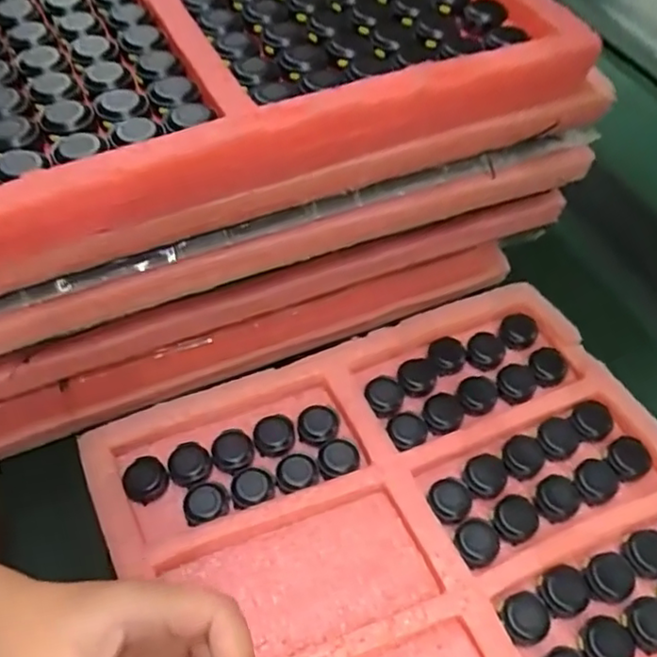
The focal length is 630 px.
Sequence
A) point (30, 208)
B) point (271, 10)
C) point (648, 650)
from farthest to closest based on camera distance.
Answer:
point (271, 10)
point (648, 650)
point (30, 208)

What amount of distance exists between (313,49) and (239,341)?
0.652ft

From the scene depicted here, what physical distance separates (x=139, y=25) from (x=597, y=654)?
47.9cm

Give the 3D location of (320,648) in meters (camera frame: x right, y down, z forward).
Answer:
(-0.005, 0.187, 0.349)

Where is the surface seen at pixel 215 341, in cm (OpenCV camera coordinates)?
(-8.2, 1.1, 45.4)

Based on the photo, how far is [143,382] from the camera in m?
0.454

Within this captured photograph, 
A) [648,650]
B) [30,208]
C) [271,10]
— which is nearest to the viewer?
[30,208]

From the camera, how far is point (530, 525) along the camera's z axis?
405 millimetres

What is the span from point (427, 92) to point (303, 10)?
11.6 cm

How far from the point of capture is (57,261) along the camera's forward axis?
34.3cm

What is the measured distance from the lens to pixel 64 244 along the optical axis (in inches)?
13.23

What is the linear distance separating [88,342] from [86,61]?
16.9 cm

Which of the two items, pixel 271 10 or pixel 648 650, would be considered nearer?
pixel 648 650

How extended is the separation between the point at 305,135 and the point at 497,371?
234 mm

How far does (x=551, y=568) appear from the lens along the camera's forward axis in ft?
1.269

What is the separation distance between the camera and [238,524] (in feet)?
1.301

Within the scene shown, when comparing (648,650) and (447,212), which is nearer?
(648,650)

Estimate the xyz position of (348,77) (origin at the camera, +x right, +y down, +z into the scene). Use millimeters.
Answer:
(11, -144, 387)

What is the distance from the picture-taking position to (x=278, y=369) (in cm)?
47.4

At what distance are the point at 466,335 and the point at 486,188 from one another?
12.4 centimetres

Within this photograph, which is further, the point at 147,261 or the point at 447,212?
the point at 447,212

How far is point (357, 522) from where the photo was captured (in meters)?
0.414

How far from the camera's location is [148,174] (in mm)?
334
